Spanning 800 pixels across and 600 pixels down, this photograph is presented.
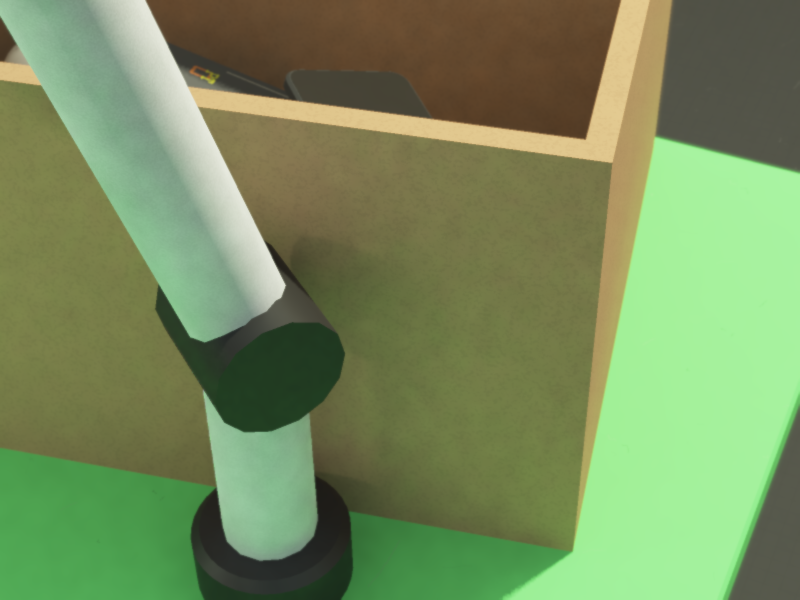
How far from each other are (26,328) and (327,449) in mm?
142

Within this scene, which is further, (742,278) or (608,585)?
(742,278)

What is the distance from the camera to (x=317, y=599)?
65.4 cm

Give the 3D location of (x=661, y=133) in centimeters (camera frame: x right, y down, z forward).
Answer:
(41.6, -26.5, 246.6)

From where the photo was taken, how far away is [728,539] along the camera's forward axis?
697mm

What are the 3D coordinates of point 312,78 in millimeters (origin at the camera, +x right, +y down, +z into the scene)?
(-45, -113, 791)

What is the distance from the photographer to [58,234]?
2.078 feet

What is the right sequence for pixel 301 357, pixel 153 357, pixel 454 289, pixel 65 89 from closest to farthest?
pixel 65 89
pixel 301 357
pixel 454 289
pixel 153 357

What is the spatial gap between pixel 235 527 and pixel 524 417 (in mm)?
128

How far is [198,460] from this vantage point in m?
0.71

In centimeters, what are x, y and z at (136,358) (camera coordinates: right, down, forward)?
(-11.4, 2.5, 67.4)

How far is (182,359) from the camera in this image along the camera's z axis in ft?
2.19

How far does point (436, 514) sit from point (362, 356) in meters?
0.10

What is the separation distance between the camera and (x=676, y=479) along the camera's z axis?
2.370ft

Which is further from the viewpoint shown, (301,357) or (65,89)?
(301,357)

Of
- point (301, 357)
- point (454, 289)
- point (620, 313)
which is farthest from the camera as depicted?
point (620, 313)

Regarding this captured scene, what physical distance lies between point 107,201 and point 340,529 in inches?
6.69

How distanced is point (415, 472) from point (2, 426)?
0.20 meters

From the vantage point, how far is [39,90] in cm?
58.3

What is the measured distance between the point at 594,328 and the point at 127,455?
24.5 centimetres

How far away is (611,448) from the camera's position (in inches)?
29.01

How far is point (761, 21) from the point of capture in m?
2.70

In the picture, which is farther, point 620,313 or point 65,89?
point 620,313
